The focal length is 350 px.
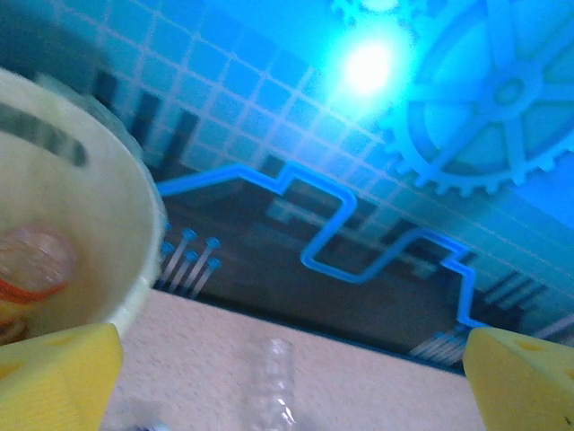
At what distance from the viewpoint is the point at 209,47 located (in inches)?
13.21

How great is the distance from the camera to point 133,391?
43.2cm

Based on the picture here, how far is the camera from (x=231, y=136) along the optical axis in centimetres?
39.8

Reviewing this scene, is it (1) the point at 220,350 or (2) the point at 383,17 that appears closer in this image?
(2) the point at 383,17

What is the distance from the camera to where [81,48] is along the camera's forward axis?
0.328 metres

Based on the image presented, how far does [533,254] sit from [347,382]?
381 mm

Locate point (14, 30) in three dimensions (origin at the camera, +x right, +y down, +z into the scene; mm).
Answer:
(-248, -167, 315)

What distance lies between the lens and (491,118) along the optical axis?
40.5cm

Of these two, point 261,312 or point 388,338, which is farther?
point 388,338

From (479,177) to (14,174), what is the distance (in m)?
0.520

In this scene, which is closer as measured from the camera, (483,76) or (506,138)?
(483,76)

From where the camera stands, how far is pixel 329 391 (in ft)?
1.928

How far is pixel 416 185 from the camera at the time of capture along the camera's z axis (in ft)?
1.515

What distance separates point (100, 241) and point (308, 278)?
0.350 meters

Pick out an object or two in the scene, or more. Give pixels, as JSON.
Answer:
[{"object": "bottle", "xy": [31, 266]}]

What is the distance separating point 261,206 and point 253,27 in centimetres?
21.9

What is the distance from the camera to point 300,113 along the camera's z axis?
386 mm

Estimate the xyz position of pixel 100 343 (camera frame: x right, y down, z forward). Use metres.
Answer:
(-0.046, 0.032, 0.085)
